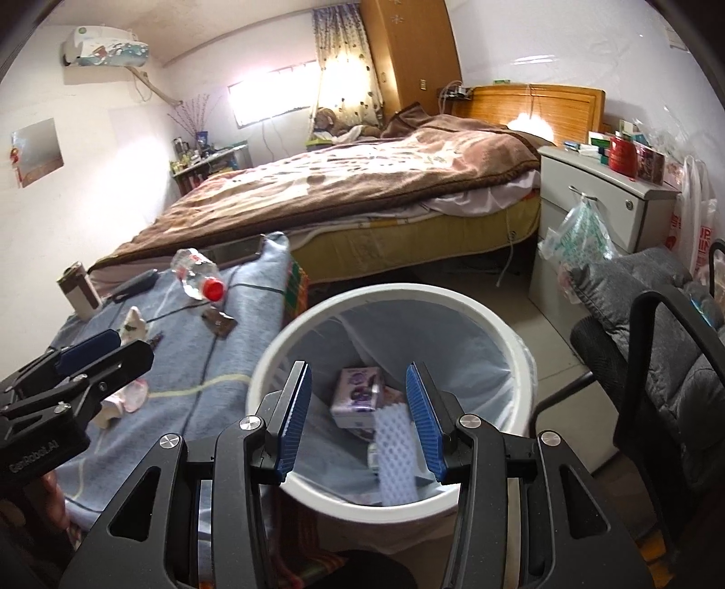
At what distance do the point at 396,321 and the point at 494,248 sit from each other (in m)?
0.68

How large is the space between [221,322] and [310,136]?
2.62 m

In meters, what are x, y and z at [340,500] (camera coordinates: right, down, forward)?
(-0.009, 0.130, 0.149)

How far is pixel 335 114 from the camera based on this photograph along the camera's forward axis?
89.62 inches

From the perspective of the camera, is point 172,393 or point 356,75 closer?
point 172,393

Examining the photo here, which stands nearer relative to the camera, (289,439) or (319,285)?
(289,439)

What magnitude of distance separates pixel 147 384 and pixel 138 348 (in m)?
0.21

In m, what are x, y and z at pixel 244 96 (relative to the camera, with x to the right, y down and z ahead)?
(-1.127, -2.081, 2.108)

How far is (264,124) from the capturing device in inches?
92.08

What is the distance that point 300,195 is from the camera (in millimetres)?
928

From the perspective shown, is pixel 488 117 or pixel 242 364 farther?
pixel 488 117

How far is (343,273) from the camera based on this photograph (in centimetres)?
84.4

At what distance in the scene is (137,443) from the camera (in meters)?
0.19

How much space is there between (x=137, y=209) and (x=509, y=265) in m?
2.46

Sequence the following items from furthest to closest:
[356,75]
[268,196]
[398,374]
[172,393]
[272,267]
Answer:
1. [356,75]
2. [268,196]
3. [272,267]
4. [398,374]
5. [172,393]

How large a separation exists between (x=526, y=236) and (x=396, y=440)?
0.83 m

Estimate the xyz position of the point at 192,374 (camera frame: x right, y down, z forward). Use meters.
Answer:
(-0.178, 0.080, 0.262)

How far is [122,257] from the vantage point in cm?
71.6

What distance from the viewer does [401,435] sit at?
0.818 feet

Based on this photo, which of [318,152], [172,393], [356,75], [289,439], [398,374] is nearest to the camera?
[289,439]

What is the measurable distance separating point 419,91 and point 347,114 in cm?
92.1

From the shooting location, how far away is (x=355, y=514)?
0.442ft

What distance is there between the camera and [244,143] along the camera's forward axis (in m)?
2.39
